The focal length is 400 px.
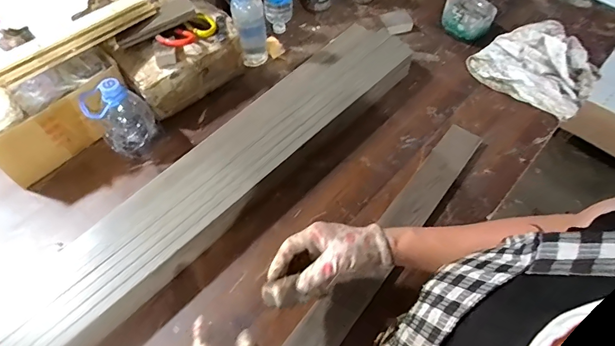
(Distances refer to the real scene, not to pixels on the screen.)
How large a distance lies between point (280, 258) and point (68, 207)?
41.2 centimetres

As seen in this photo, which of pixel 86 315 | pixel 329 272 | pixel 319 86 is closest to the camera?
pixel 329 272

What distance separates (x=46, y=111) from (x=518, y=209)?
4.917 feet

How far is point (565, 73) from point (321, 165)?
50.2 cm

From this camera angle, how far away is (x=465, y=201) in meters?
0.68

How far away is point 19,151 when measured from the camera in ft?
2.07

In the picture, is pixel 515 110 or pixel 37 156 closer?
pixel 37 156

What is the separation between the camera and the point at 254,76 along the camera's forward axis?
84.3cm

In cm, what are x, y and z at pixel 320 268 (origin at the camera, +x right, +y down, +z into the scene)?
(1.5, 10.9, 45.3)

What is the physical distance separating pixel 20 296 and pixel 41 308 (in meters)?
0.06

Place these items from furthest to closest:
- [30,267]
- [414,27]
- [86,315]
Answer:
[414,27] > [30,267] > [86,315]

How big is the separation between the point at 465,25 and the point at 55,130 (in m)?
0.81

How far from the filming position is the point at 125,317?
55.3 cm

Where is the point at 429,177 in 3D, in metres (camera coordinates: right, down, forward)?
(0.215, 0.008, 0.697)

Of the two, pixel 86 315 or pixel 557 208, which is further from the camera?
pixel 557 208

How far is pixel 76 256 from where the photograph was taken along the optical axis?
604mm

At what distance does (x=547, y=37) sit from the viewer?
76.8 cm

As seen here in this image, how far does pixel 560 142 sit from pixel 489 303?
1.55 meters

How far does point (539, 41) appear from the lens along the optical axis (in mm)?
780

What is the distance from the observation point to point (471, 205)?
0.67 meters

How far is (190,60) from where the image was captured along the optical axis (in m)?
0.73

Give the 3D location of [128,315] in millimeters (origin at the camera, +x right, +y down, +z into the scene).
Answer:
(-250, 198, 555)

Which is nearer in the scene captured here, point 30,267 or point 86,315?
point 86,315
